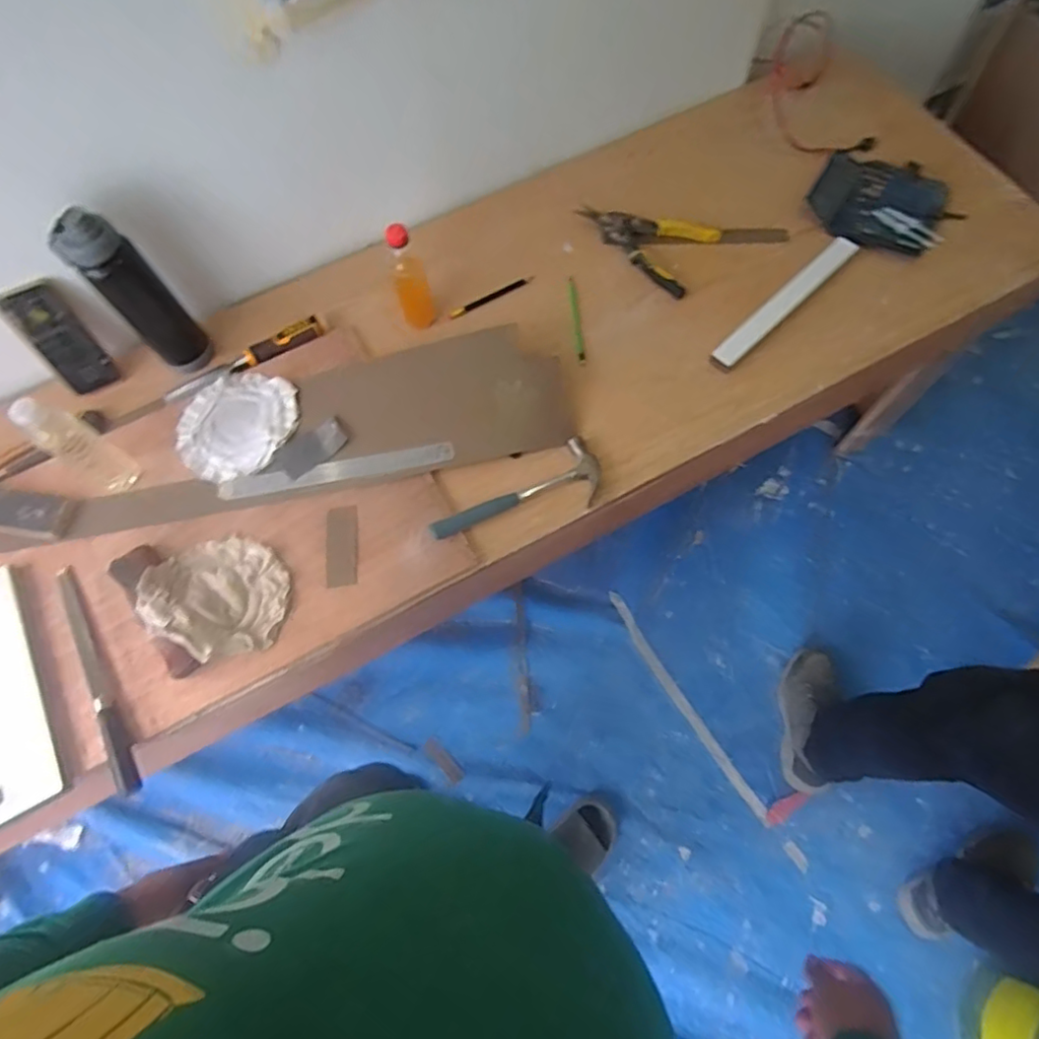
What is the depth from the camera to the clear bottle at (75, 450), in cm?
83.0
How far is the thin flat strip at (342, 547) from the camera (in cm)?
84.8
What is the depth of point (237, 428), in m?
0.913
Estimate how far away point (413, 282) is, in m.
0.892
